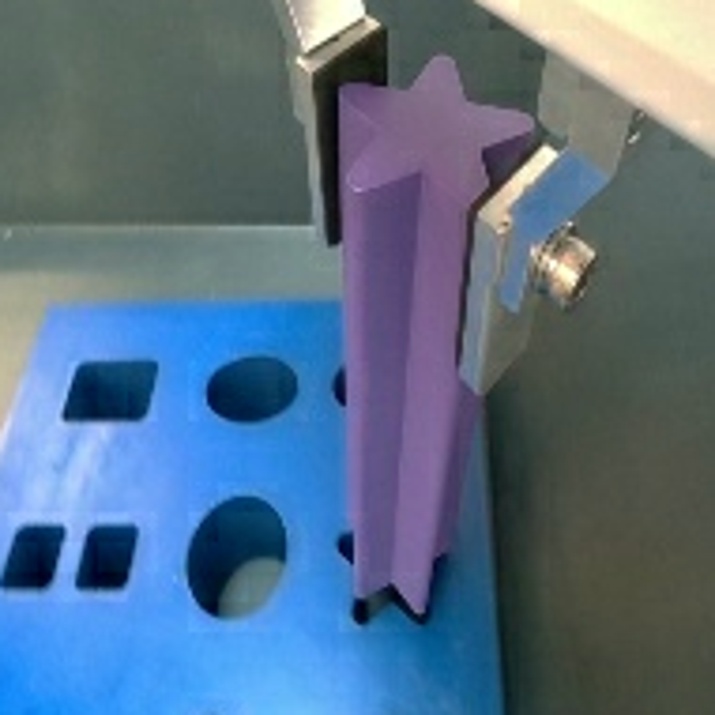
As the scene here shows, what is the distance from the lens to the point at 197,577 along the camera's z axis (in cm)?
26.0

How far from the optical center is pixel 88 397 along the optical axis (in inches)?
12.28

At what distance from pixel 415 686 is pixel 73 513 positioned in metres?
0.161

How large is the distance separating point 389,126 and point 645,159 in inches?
8.35

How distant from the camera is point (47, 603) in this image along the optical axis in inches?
9.64

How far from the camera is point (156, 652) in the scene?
0.761ft

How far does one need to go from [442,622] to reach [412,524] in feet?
0.185

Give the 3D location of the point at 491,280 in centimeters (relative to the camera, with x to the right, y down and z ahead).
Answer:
(2.7, -1.1, 11.6)

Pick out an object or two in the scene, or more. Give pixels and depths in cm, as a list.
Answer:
- board (144, 683): 22.7 cm
- star (408, 325): 14.9 cm

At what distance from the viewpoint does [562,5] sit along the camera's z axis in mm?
79

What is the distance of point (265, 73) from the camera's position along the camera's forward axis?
37.5cm

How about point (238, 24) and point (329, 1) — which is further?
point (238, 24)

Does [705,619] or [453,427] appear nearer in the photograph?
[453,427]

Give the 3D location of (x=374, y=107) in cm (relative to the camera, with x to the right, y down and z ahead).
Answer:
(0.4, -4.3, 13.7)

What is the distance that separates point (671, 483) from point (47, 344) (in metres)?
0.303

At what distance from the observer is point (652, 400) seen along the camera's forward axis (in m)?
0.242

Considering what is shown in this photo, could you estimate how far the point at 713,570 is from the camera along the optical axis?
0.199 meters

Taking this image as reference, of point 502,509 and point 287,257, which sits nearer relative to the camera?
point 502,509
